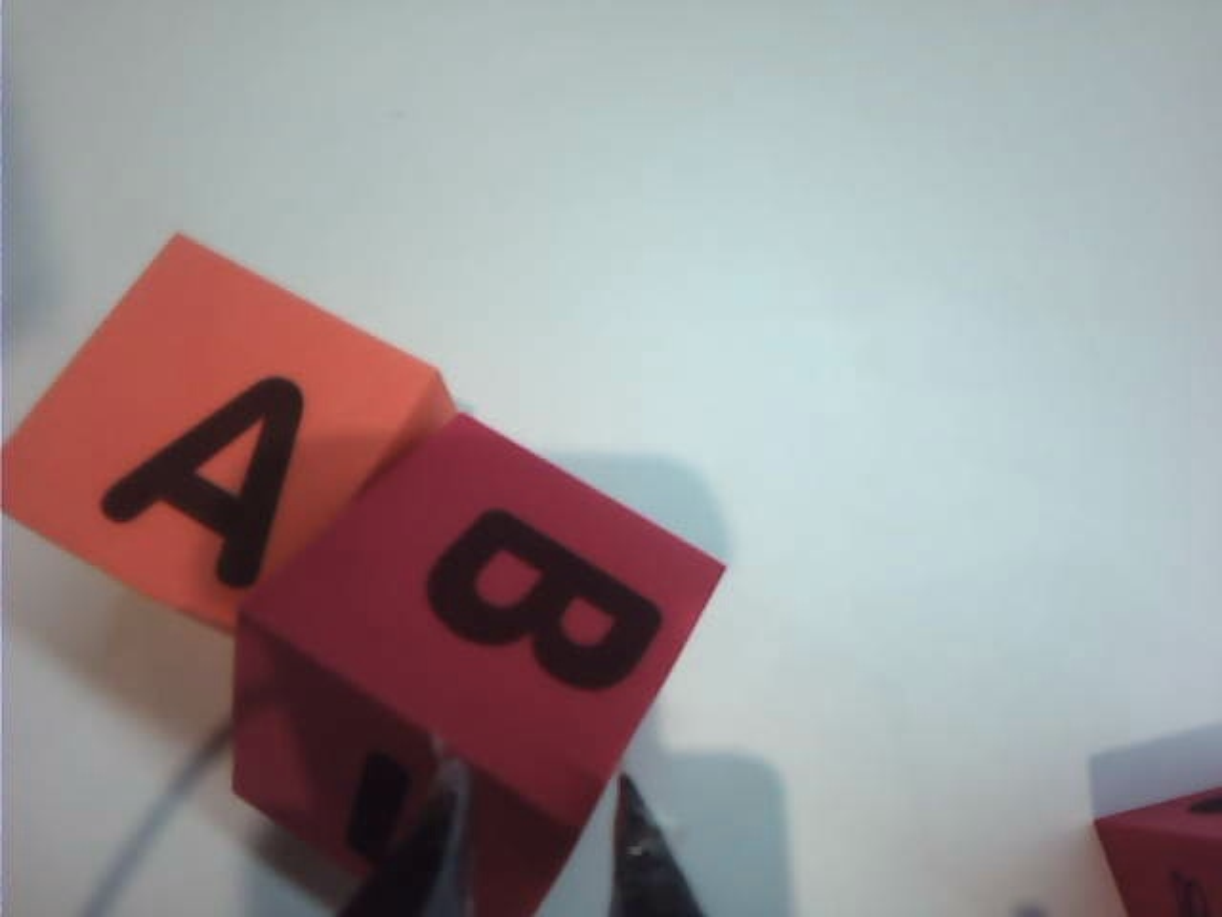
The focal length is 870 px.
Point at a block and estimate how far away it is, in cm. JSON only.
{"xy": [222, 415], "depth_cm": 13.2}
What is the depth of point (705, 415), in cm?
18.6
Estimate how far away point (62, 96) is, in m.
0.208
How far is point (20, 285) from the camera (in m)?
0.193
